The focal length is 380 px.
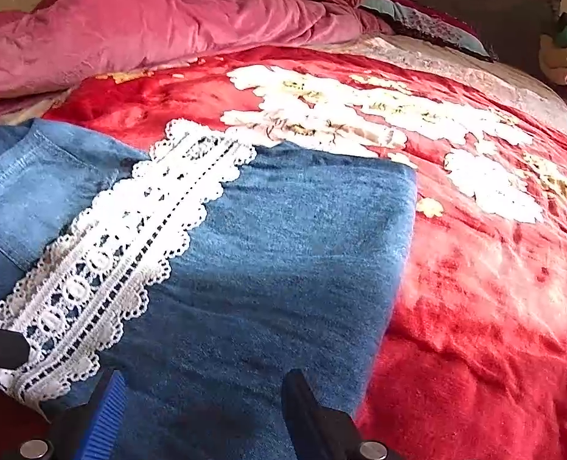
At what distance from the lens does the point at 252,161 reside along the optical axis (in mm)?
231

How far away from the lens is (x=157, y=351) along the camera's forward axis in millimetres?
146

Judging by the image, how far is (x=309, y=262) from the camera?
18.6cm

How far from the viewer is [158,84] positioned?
1.425ft

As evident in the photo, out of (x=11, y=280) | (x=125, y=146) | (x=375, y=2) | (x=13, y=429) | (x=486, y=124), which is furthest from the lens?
(x=375, y=2)

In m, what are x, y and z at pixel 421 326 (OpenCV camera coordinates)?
(0.071, 0.045, 0.175)

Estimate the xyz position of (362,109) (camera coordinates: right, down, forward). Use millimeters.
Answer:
(95, -140, 411)

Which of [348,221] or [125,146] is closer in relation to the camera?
[348,221]

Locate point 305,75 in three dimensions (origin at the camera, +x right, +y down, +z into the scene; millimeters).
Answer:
(40, -222, 506)

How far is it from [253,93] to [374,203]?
252mm

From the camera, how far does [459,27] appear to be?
137.9 cm

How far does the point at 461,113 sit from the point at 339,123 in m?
0.234

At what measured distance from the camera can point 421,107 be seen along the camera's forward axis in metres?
0.452

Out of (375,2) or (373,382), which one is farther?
(375,2)

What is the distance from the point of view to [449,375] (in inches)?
6.19

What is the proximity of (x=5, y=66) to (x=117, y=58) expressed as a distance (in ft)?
0.598

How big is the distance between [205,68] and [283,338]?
1.652 feet

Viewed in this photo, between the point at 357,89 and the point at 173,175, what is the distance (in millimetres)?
360

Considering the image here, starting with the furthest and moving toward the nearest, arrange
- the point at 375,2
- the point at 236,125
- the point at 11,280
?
the point at 375,2 > the point at 236,125 > the point at 11,280

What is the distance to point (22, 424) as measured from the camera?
13.0cm

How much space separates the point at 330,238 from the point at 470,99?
53.2 cm

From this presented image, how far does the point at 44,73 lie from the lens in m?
0.453

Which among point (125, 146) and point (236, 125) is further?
point (236, 125)
